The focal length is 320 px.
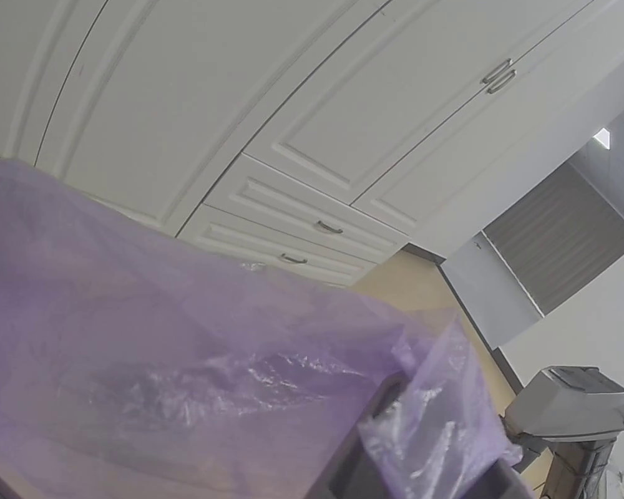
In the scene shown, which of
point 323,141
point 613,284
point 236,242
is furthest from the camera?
point 613,284

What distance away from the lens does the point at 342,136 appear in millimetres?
801

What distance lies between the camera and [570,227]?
10.951ft

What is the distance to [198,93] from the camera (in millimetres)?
623

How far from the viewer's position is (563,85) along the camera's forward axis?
778 mm

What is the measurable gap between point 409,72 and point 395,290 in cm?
145.7

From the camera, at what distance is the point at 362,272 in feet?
4.590

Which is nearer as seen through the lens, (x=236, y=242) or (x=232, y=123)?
(x=232, y=123)

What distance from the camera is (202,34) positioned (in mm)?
529

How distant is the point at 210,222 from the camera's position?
3.025 feet

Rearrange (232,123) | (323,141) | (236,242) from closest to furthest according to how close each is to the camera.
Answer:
(232,123) → (323,141) → (236,242)

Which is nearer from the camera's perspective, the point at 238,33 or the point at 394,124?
the point at 238,33

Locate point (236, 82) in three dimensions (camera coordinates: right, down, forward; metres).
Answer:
(-0.170, -0.330, 0.624)

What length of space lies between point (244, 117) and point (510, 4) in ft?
2.278

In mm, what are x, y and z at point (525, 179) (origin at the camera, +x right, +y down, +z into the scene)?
(1696, -552, 2171)

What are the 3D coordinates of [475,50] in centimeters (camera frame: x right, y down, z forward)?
(38.7, -50.7, 64.7)

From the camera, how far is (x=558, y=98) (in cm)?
82.7

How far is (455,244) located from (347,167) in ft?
6.988

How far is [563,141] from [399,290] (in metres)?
1.747

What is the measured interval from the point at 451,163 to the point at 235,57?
0.749 meters

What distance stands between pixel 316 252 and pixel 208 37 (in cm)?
78.6

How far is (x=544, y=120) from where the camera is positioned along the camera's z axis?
2.969 feet

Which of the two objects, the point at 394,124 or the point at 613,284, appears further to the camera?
the point at 613,284
